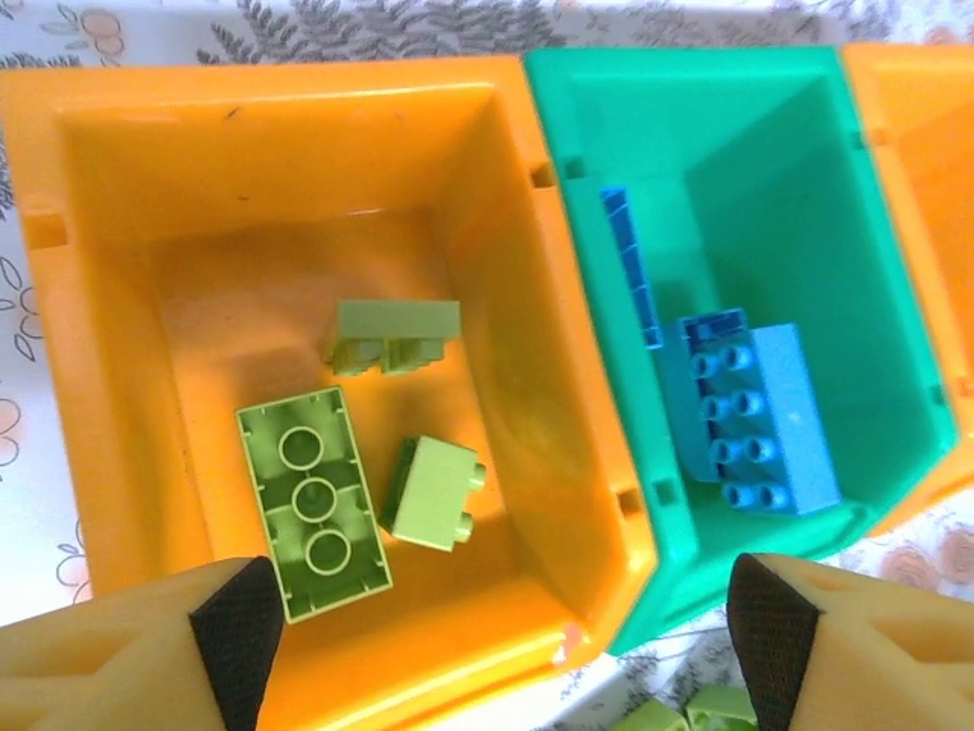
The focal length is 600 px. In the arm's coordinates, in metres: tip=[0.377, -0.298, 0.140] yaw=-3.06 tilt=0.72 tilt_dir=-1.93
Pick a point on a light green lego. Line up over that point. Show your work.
Light green lego: at (434, 478)
Going straight down, the gripper lands at: (397, 536)
Offset right in the image ≈ 0.010 m
Offset up in the image ≈ 0.016 m
Image right, in the arm's axes = (cos(yaw), sin(yaw)) = (cos(-3.06), sin(-3.06)) = (-0.997, -0.082)
Image up, in the arm's axes = (-sin(yaw), cos(yaw)) = (0.082, -0.997)
Move = offset right · image right + offset up · image up = 0.010 · (-0.997, -0.082) + 0.016 · (0.082, -0.997) = (-0.009, -0.017) m
Goal = tip + move = (0.377, -0.298) + (-0.009, -0.017) = (0.368, -0.315) m
Length of the move = √((-0.009)² + (-0.017)²) = 0.019 m
Lined up already (within 0.02 m)? 0.019 < 0.02, so yes
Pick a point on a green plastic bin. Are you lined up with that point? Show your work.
Green plastic bin: at (735, 153)
Going straight down, the gripper lands at: (397, 536)
Offset right in the image ≈ 0.130 m
Offset up in the image ≈ 0.142 m
Image right, in the arm's axes = (cos(yaw), sin(yaw)) = (cos(-3.06), sin(-3.06)) = (-0.997, -0.082)
Image up, in the arm's axes = (-sin(yaw), cos(yaw)) = (0.082, -0.997)
Move = offset right · image right + offset up · image up = 0.130 · (-0.997, -0.082) + 0.142 · (0.082, -0.997) = (-0.118, -0.152) m
Goal = tip + move = (0.377, -0.298) + (-0.118, -0.152) = (0.259, -0.450) m
Length of the move = √((-0.118)² + (-0.152)²) = 0.192 m
Lined up (within 0.02 m)? 0.192 ≥ 0.02, so no
